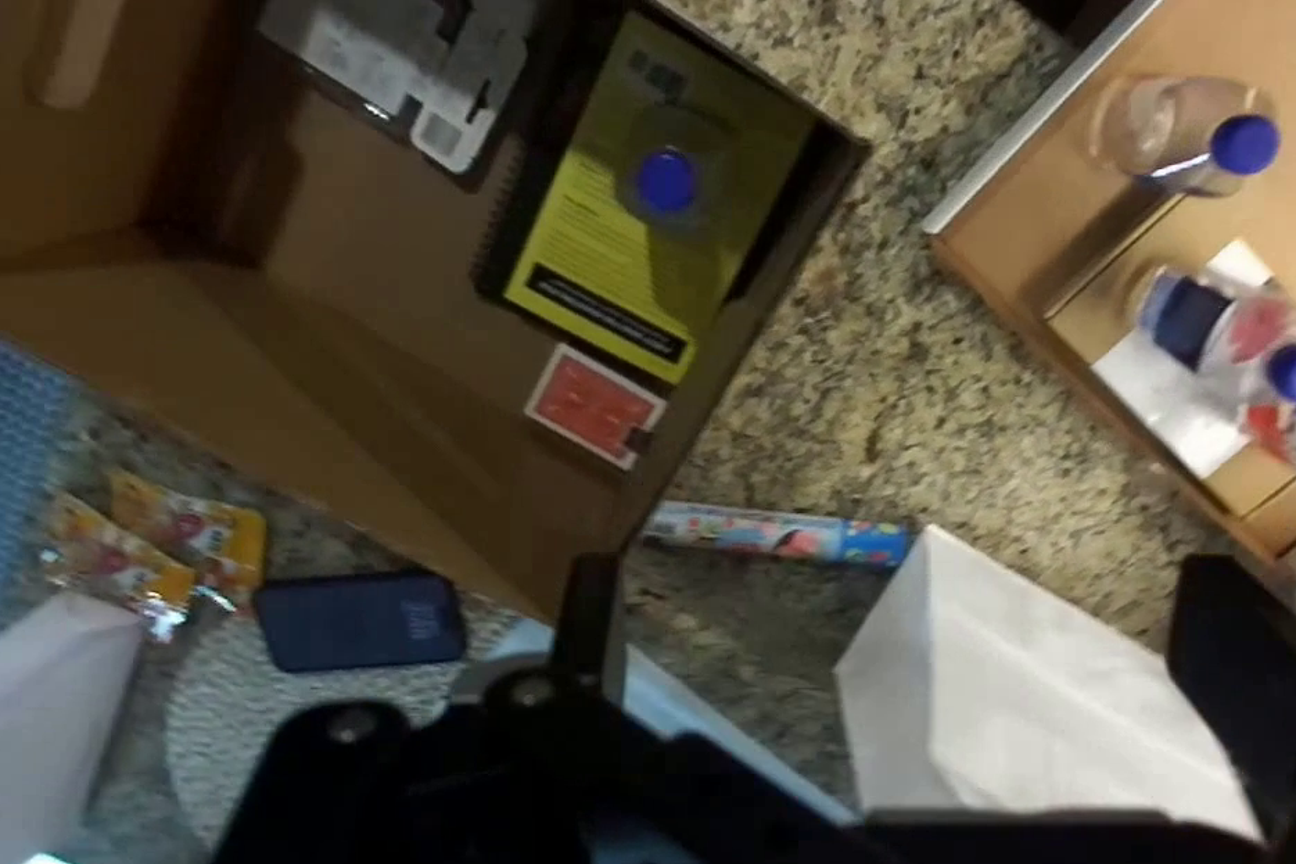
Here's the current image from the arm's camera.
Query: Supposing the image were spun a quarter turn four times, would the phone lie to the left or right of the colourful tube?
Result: left
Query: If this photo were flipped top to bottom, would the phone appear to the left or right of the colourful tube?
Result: left
